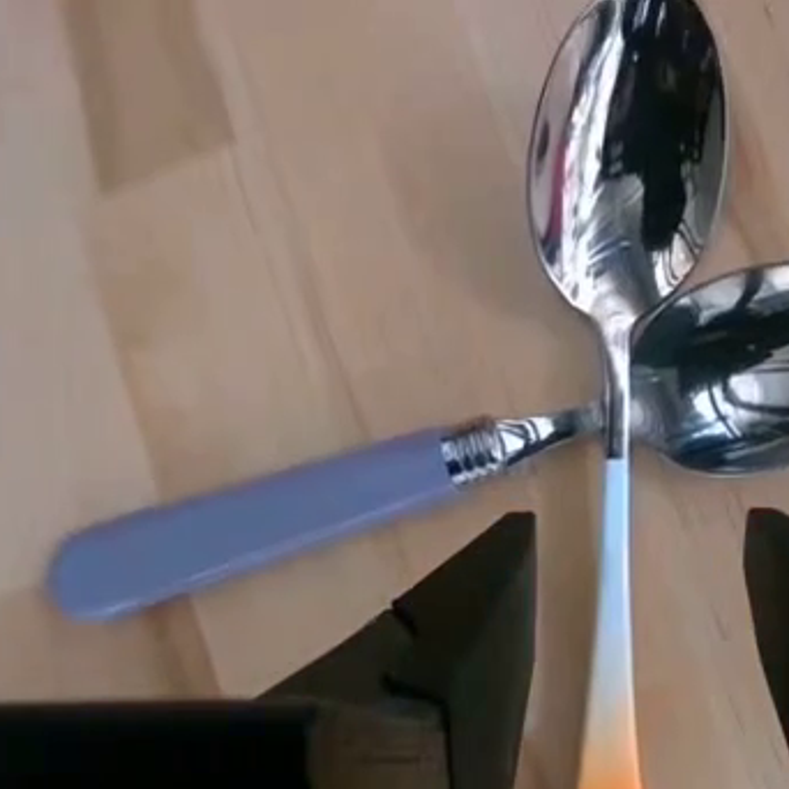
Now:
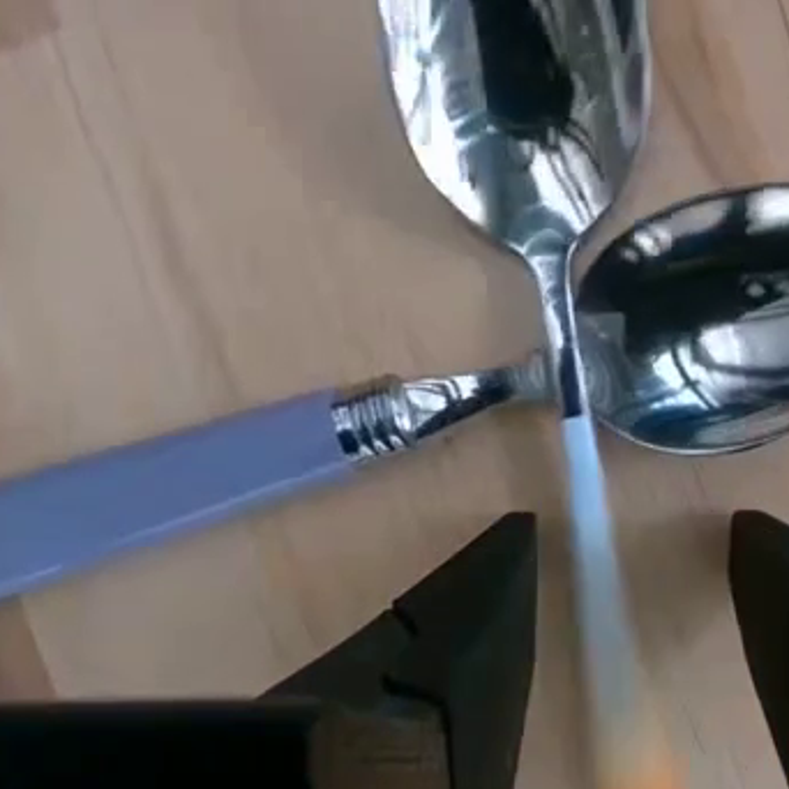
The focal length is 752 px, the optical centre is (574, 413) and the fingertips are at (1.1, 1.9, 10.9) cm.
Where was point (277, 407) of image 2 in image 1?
[395, 442]
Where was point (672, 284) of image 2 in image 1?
[709, 339]
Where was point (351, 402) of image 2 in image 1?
[456, 437]
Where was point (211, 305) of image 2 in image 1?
[347, 363]
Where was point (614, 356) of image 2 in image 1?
[665, 395]
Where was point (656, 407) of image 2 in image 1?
[696, 436]
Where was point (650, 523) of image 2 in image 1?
[700, 536]
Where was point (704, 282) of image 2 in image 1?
[733, 337]
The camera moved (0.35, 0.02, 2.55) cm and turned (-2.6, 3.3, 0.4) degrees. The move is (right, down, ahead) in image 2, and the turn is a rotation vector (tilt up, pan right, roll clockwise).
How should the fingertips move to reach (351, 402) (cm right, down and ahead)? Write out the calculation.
Match in image 1: (456, 437)
Lens distortion: small
Without the rotation = (456, 437) rotated by (2.6, -3.3, -0.4) degrees = (411, 404)
Parallax in x = 411 - 351 = 60 px
Pixels from centre = 411 - 574 = -163 px
Depth = (focal length × move right - pixels from centre × move ahead) / parallax = (752 × 0.35 - (-163) × 2.55) / 60 = (263.2 - (-415.65)) / 60 = 678.85 / 60 = 11.3 cm
Right of the camera = (x - centre x) × depth / focal length = (351 - 574) × 11.3 / 752 = -3.4 cm
Down from the camera = (y - centre y) × depth / focal length = (402 - 413) × 11.3 / 752 = -0.2 cm
Offset = (right, down, depth) - fingertips = (-3.4, -0.2, 11.3) - (1.1, 1.9, 10.9) = (-4.5, -2.1, 0.4) cm
If I closed now, would that point be between the fingertips? maybe
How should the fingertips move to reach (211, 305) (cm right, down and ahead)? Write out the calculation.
Match in image 1: (347, 363)
Lens distortion: small
Without the rotation = (347, 363) rotated by (2.6, -3.3, -0.4) degrees = (297, 329)
Parallax in x = 297 - 211 = 86 px
Pixels from centre = 297 - 574 = -277 px
Depth = (focal length × move right - pixels from centre × move ahead) / parallax = (752 × 0.35 - (-277) × 2.55) / 86 = (263.2 - (-706.35)) / 86 = 969.55 / 86 = 11.3 cm
Right of the camera = (x - centre x) × depth / focal length = (211 - 574) × 11.3 / 752 = -5.5 cm
Down from the camera = (y - centre y) × depth / focal length = (305 - 413) × 11.3 / 752 = -1.6 cm
Offset = (right, down, depth) - fingertips = (-5.5, -1.6, 11.3) - (1.1, 1.9, 10.9) = (-6.6, -3.5, 0.4) cm
If I closed now, would that point be between the fingertips? no
